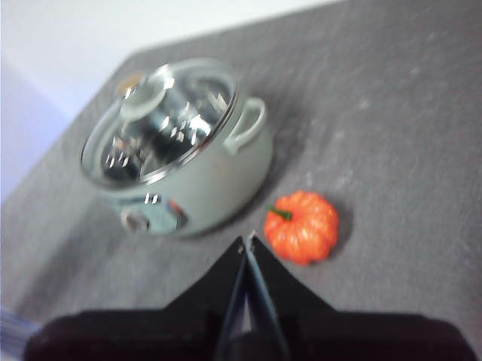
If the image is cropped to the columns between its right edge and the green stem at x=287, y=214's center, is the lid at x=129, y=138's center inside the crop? no
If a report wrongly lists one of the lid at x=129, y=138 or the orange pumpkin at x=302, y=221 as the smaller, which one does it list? the lid
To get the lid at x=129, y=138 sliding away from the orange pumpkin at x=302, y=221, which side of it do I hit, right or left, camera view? right
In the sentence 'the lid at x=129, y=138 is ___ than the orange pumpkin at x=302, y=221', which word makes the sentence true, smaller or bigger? bigger
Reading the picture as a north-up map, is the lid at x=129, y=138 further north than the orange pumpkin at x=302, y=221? yes
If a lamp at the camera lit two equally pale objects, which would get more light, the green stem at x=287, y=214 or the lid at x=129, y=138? the green stem
